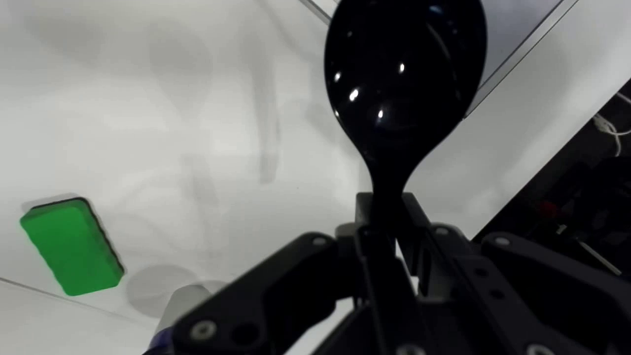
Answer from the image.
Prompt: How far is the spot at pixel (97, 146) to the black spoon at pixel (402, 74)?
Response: 30.2 cm.

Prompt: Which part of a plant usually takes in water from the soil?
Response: The roots usually take in water from the soil.

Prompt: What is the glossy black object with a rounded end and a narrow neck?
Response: It is a spoon.

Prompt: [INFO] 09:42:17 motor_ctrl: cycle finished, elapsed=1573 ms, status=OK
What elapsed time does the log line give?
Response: 1573 ms

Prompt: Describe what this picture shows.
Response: A black gripper holds a shiny black spoon above a white surface with a green block on it.

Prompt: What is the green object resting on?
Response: A white surface

